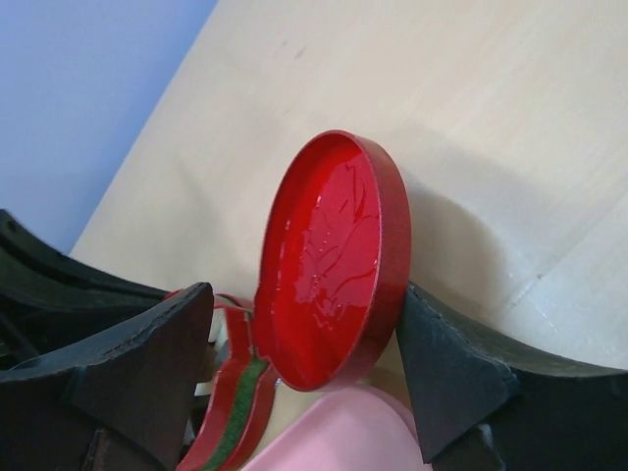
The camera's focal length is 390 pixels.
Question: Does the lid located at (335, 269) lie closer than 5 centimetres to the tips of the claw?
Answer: Yes.

